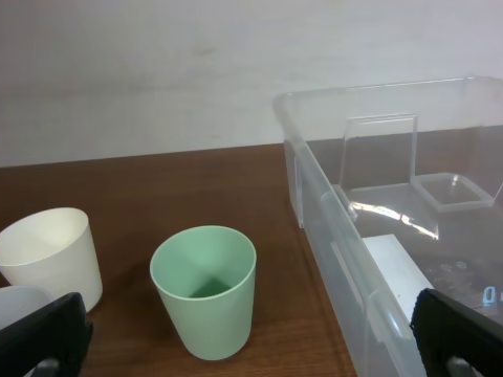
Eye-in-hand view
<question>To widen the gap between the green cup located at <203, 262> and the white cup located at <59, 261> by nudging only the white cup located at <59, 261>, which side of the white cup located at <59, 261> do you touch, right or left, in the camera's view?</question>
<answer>right</answer>
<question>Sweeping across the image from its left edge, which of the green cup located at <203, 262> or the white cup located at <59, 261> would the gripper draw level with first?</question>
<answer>the white cup</answer>
